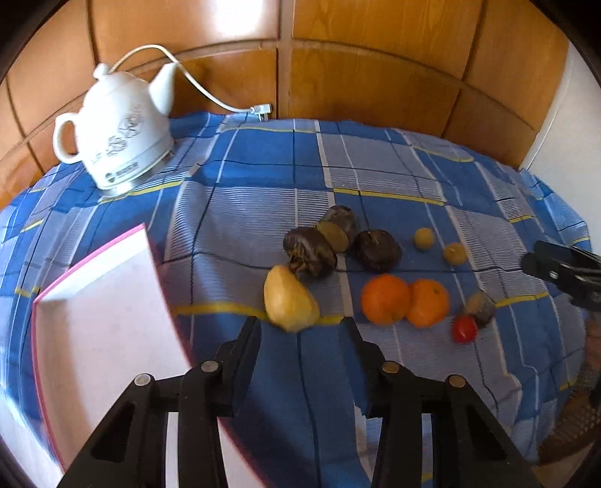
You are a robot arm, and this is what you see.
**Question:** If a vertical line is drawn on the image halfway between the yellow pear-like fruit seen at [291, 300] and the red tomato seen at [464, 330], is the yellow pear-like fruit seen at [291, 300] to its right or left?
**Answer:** left

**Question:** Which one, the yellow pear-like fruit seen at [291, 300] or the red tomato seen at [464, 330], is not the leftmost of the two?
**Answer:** the red tomato

